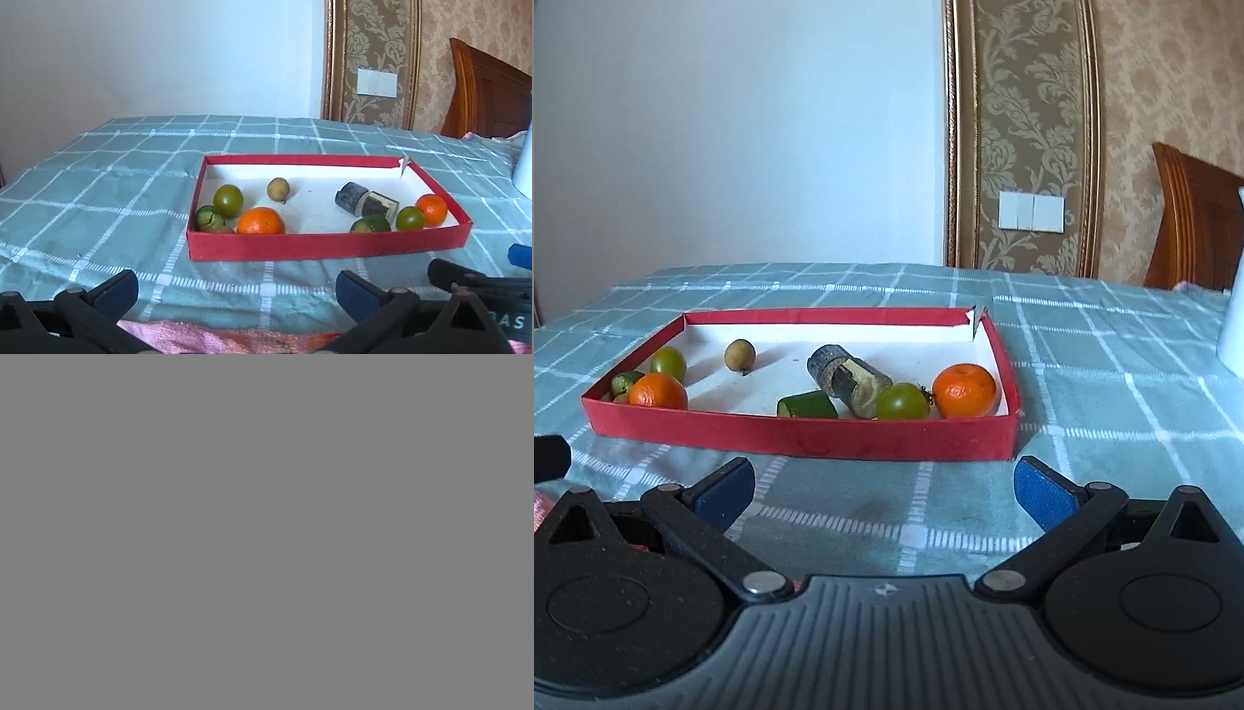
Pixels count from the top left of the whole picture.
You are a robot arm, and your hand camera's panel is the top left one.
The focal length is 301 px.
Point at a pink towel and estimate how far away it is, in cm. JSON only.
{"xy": [229, 337], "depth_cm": 18.4}
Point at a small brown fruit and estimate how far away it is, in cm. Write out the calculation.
Location: (277, 189)
Opposite edges: (273, 201), (284, 179)
Size in the image = sqrt((284 - 273)^2 + (201 - 179)^2) = 25 px
Physical size: about 3.0 cm
Depth = focal length * physical size / size in the image = 301 * 3.0 / 25 = 36.1 cm
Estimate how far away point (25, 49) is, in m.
0.74
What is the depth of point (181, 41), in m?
0.85
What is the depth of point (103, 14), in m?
0.76
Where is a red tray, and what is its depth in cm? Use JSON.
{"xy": [326, 247], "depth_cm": 26.3}
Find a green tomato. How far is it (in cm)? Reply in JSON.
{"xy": [228, 201], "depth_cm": 32.3}
